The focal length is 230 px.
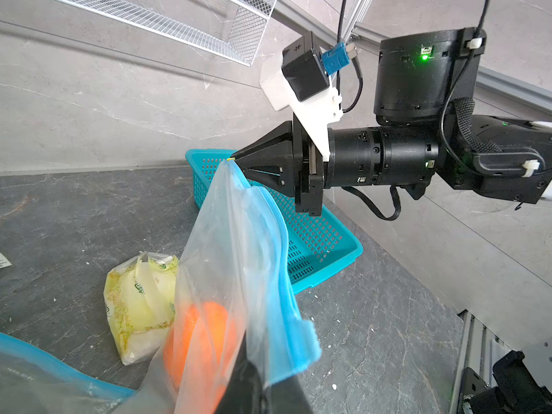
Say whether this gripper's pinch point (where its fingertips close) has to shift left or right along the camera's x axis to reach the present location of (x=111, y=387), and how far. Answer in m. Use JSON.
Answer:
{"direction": "left", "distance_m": 0.177}

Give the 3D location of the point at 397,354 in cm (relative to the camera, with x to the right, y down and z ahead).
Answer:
(23.2, 26.5, 46.8)

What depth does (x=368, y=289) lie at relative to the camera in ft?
1.885

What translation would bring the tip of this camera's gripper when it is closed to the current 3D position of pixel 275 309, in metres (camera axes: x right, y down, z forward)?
(0.005, -0.014, -0.017)

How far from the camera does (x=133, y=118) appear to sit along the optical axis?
487mm

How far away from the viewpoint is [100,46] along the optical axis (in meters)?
0.381

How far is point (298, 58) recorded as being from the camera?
0.491ft

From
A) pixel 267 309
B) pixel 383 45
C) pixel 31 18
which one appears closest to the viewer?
pixel 267 309

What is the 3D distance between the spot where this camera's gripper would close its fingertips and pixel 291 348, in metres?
0.029

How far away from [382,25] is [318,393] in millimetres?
899

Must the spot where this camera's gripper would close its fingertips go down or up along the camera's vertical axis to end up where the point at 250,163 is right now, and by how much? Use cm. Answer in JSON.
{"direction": "up", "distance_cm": 8.8}

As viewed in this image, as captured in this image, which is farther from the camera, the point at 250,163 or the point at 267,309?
the point at 250,163

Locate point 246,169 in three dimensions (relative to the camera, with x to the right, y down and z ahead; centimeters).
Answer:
(-3.1, -3.6, 23.3)

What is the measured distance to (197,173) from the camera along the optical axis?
445 millimetres

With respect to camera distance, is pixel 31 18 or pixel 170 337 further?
pixel 31 18

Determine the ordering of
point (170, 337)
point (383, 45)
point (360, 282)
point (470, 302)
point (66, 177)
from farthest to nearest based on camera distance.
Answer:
point (470, 302) → point (360, 282) → point (66, 177) → point (170, 337) → point (383, 45)

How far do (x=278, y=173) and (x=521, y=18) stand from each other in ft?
2.408

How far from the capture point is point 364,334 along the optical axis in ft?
1.537

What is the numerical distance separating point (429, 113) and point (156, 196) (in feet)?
1.624

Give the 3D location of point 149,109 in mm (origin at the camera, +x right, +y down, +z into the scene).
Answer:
(-285, -207, 499)

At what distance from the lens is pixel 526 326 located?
2.069ft

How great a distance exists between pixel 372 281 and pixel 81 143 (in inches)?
28.30

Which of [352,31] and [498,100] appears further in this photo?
[352,31]

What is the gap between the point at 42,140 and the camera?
1.306 ft

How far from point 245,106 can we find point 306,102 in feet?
1.858

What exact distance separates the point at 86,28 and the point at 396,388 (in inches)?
30.28

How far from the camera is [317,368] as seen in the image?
0.375 meters
